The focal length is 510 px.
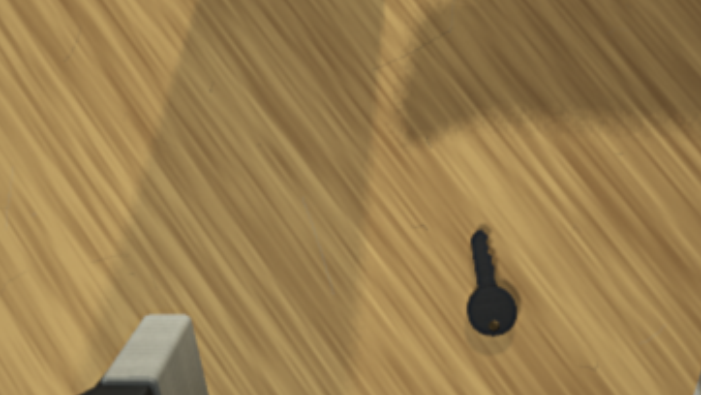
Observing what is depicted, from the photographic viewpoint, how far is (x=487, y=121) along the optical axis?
0.189m

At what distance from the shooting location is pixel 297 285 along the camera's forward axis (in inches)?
7.90

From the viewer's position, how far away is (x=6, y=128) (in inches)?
8.87

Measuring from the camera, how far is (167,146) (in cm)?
21.2

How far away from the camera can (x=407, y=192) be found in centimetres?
19.4

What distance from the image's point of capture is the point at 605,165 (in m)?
0.181

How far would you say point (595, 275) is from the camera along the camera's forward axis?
0.593ft

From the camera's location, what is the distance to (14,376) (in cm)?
22.1
